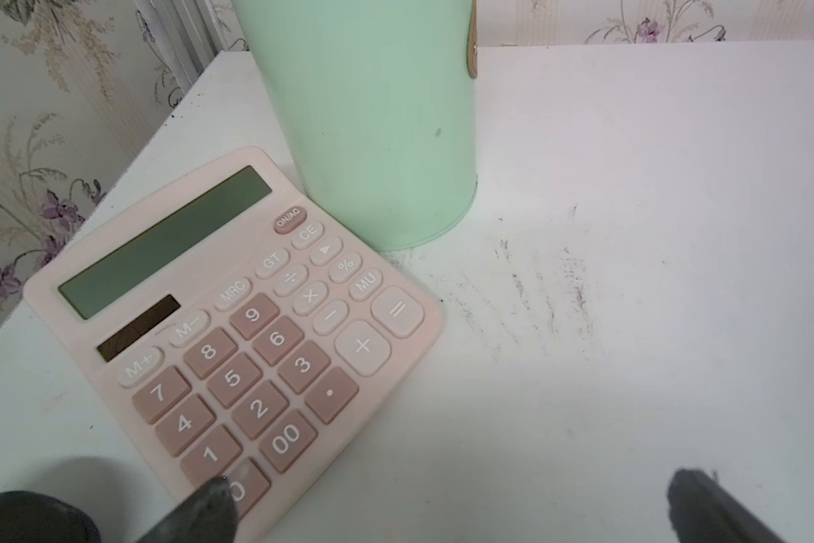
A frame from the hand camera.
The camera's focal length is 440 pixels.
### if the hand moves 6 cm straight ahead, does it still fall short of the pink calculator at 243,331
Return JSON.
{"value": true}

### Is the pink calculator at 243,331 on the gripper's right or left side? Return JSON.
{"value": "left"}

